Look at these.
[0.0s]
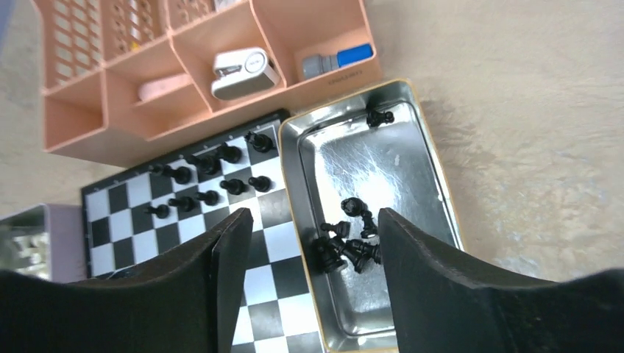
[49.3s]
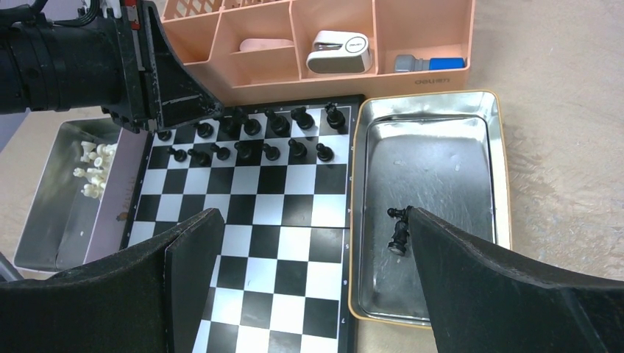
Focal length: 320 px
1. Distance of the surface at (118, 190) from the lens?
37.2 centimetres
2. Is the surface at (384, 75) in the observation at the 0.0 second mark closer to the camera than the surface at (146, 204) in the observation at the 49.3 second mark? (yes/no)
yes
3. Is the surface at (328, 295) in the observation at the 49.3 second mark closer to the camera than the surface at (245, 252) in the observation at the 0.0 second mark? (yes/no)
no
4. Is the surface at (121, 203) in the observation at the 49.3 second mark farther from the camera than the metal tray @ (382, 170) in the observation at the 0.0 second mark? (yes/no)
yes
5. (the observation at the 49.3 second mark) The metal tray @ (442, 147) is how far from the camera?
30.5 centimetres
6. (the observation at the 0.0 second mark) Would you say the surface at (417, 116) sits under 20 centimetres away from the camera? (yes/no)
no
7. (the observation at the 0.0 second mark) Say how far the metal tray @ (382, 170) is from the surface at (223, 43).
18.6 centimetres
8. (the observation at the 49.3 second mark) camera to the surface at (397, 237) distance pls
28.4 centimetres
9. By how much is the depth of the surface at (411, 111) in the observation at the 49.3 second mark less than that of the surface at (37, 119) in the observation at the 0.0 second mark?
15.2 centimetres
